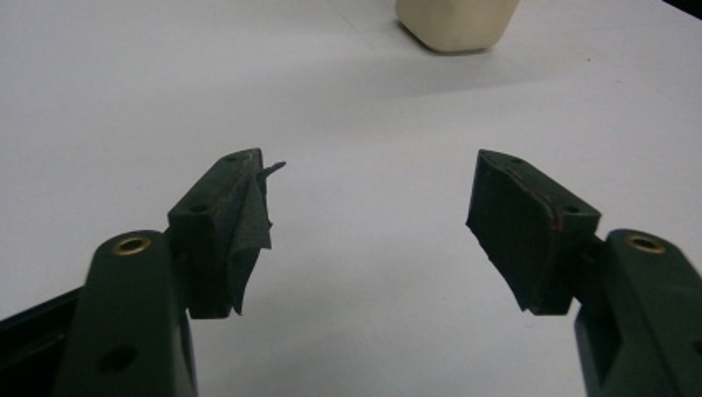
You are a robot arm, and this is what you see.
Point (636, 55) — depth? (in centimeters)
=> about 38.9 centimeters
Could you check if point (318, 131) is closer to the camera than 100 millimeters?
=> nope
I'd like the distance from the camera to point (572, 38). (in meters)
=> about 0.390 meters
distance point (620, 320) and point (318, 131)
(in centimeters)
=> about 17.8 centimeters
